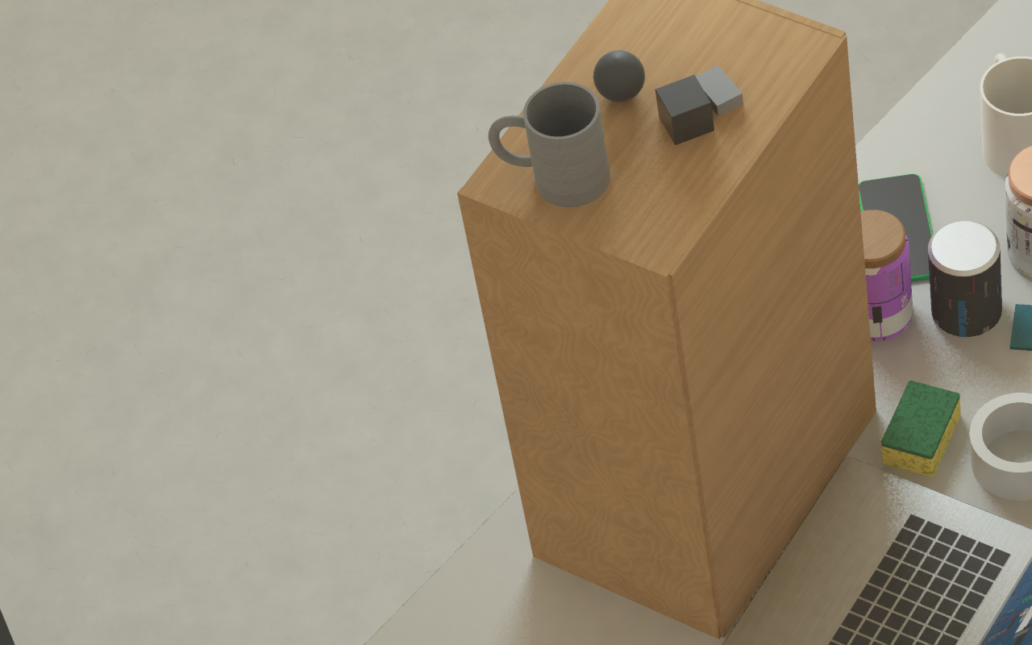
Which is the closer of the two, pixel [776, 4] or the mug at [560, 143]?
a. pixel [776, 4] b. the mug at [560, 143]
b
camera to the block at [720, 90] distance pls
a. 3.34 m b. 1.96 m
a
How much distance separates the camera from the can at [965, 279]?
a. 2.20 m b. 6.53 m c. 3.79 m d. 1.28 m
c
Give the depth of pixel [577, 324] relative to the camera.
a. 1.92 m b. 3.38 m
b
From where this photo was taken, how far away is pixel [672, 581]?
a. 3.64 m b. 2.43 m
a
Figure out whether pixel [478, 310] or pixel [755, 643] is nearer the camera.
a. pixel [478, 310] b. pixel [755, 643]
b
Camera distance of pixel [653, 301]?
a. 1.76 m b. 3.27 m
b
